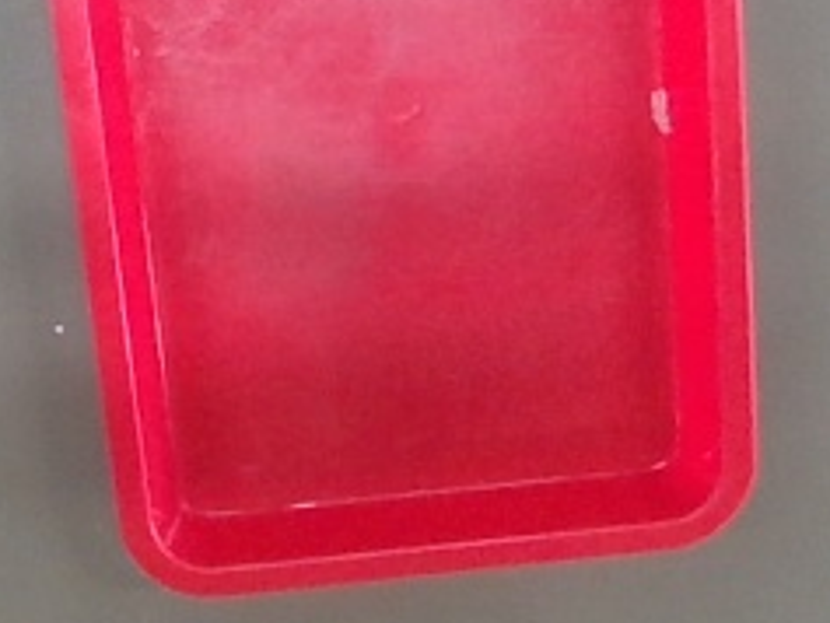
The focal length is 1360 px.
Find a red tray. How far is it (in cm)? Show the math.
Pixel: (393, 5)
Opposite edges: (77, 193), (739, 124)
Span in pixels = sqrt((739 - 77)^2 + (193 - 124)^2) = 666 px
Physical span: about 26.4 cm
Depth = focal length * physical span / span in pixels = 1360 * 26.4 / 666 = 53.9 cm
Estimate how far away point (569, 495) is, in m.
0.582
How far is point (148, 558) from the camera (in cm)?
56.3
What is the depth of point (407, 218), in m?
0.568
